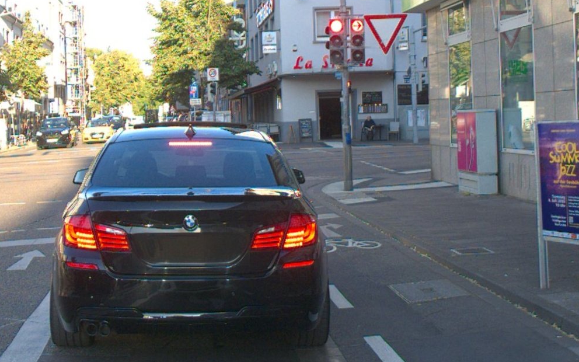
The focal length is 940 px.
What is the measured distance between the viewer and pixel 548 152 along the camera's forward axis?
756cm

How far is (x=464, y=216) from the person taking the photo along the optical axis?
12.6 metres

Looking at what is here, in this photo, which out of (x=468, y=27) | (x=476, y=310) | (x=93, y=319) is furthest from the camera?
(x=468, y=27)

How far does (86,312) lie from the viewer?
17.9 ft

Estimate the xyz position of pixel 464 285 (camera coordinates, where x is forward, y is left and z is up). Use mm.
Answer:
(8281, -1489, -844)

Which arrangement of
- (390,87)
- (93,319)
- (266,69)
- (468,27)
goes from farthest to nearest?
1. (266,69)
2. (390,87)
3. (468,27)
4. (93,319)

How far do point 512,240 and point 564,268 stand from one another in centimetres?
174

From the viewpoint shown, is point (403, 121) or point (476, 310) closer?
point (476, 310)

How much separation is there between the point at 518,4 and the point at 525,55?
0.76 meters

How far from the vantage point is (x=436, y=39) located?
61.6ft

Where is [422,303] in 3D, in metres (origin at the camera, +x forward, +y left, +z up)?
(7.80, -1.07, -0.94)

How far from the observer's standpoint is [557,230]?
7.56 meters

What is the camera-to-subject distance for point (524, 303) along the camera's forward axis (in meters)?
7.42

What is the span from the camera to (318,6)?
46776 millimetres

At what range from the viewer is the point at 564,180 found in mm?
7444

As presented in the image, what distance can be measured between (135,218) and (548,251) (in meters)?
5.22

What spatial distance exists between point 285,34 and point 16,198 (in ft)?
99.0

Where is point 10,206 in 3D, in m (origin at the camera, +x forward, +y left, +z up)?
(16.47, 4.96, -0.44)

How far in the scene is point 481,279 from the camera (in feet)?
27.7

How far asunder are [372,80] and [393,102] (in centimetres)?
152

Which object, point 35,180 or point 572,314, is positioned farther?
point 35,180

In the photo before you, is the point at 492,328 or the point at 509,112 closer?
the point at 492,328

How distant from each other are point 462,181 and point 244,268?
11.3 m
